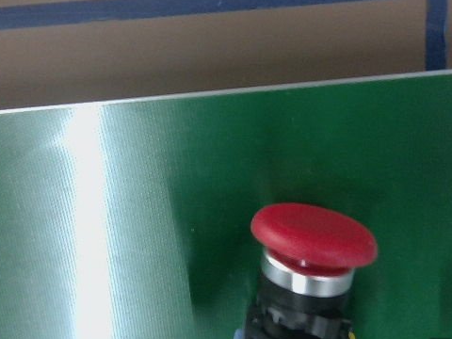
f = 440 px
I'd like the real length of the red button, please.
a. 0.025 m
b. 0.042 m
b
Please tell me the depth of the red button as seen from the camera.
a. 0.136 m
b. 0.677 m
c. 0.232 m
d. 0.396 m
a
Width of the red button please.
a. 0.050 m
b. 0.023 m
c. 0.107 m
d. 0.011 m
b
